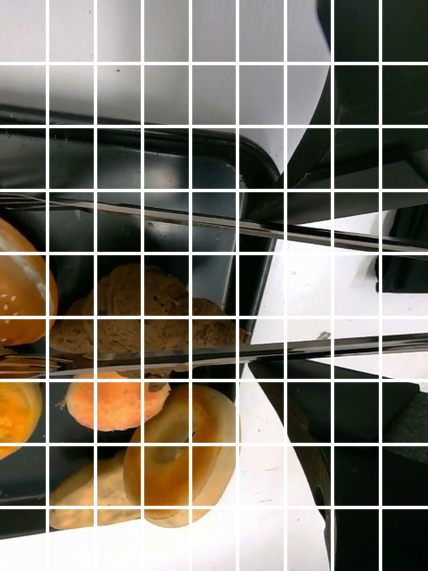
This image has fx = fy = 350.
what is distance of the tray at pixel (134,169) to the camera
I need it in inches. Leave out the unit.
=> 7.5
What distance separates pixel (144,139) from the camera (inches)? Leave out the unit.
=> 7.0
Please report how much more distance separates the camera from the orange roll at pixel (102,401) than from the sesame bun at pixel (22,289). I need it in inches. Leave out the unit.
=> 2.0
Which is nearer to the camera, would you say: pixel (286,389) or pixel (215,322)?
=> pixel (286,389)
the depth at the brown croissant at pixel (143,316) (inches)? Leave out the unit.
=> 7.1
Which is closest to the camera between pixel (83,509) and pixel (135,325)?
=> pixel (135,325)
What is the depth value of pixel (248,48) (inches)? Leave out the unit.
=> 6.9
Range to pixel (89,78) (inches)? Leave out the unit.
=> 6.6
